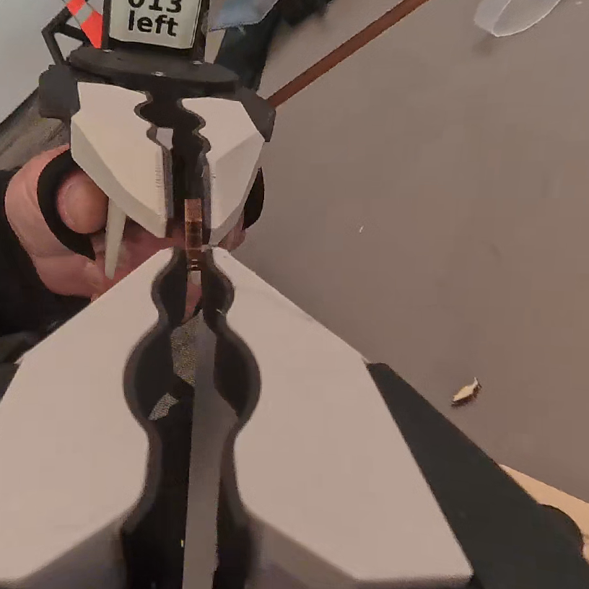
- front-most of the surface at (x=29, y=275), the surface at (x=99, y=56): The surface at (x=99, y=56)
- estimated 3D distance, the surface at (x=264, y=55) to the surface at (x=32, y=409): 51.6 centimeters
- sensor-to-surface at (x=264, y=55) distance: 53.9 centimeters
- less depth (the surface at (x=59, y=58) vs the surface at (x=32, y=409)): The surface at (x=32, y=409)
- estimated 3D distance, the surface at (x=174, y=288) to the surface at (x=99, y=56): 16.6 centimeters
